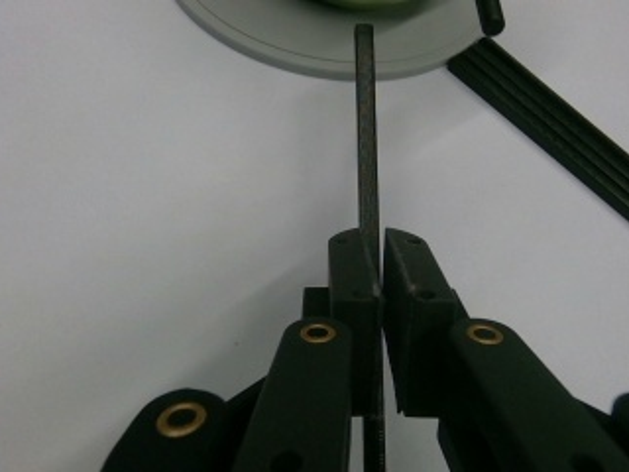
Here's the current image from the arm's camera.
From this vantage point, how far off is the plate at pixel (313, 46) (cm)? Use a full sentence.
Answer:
The plate at pixel (313, 46) lies at roughly 17.0 centimeters from the camera.
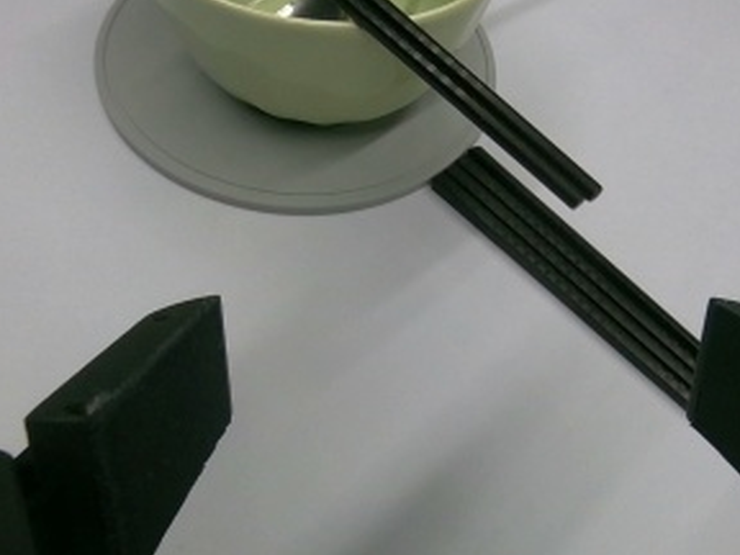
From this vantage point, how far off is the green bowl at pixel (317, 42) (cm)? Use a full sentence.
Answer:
The green bowl at pixel (317, 42) lies at roughly 14.9 centimeters from the camera.
